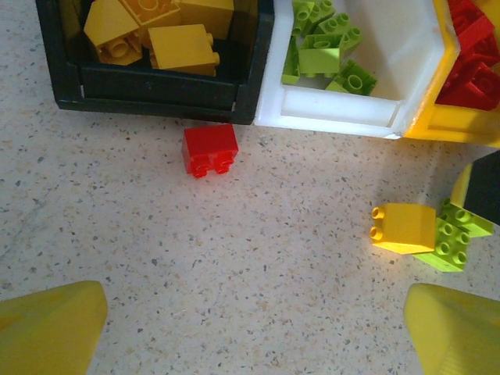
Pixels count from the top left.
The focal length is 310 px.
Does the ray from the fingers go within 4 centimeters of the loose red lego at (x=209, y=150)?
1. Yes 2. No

1

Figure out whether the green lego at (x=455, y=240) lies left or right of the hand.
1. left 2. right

2

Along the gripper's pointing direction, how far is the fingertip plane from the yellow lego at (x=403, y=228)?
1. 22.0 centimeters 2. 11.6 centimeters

2

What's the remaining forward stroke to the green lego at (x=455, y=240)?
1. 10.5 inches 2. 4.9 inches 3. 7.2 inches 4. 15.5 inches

2

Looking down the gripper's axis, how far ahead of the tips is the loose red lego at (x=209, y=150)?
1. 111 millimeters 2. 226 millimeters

1

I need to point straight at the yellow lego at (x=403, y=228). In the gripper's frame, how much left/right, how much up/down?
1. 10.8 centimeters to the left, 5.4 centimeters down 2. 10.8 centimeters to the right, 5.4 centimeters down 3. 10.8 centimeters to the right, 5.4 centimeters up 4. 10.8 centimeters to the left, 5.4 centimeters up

2

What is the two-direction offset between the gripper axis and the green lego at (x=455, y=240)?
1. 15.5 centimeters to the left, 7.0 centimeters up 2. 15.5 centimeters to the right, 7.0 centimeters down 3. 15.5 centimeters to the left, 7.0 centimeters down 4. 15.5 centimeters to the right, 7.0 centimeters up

2

